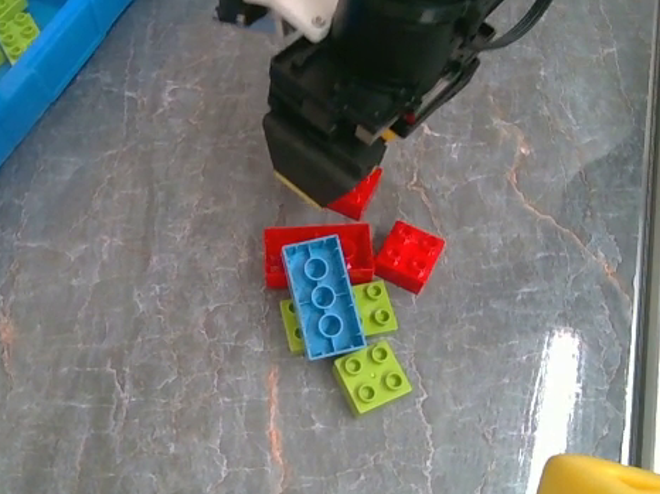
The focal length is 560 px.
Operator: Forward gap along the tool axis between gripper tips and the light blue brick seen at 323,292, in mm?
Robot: 208 mm
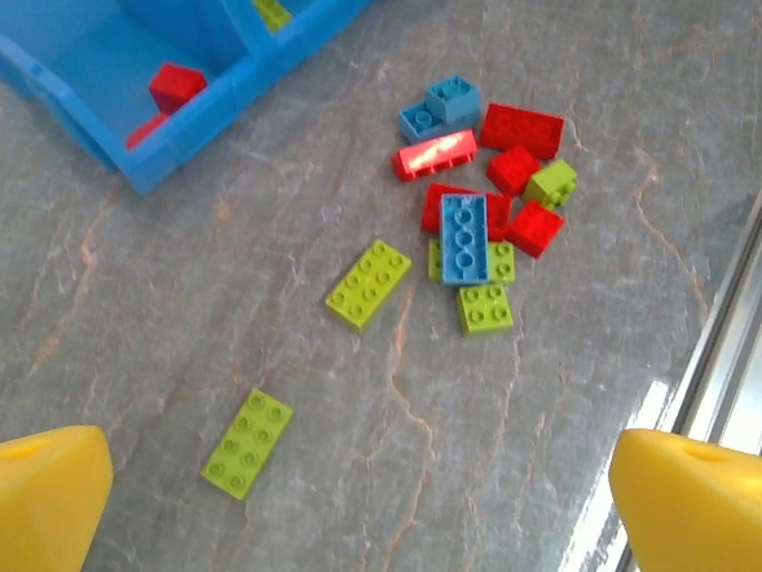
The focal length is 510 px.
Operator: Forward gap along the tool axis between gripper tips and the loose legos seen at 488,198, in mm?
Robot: 306 mm
